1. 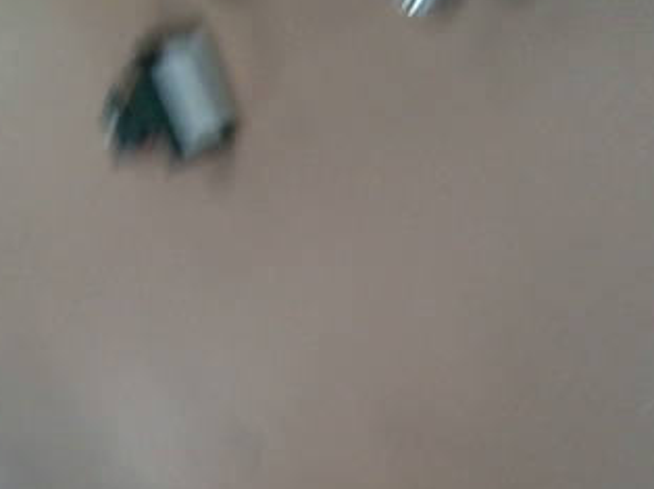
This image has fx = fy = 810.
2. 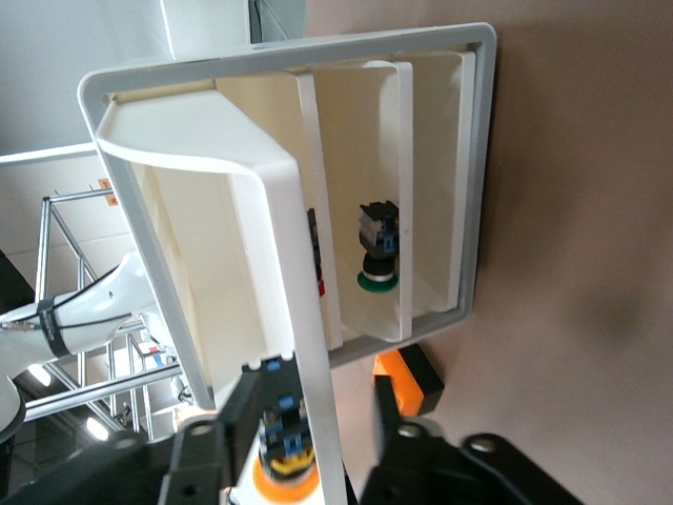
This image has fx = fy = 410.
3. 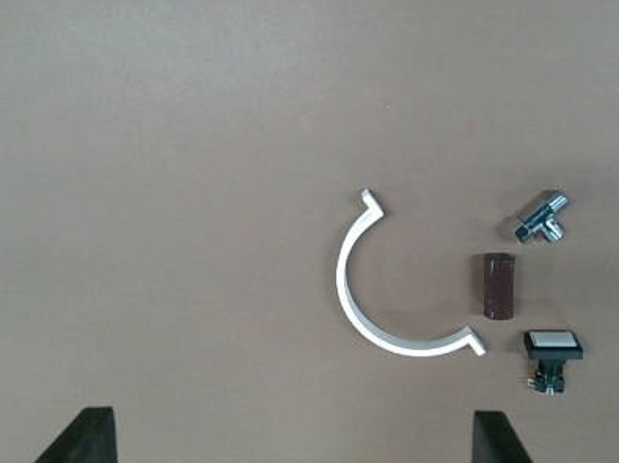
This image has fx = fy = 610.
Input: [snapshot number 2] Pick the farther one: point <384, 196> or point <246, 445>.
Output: point <384, 196>
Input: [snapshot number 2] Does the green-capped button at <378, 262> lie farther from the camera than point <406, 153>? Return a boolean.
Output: true
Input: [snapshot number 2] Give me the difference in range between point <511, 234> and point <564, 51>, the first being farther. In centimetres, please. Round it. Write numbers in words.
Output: nine centimetres
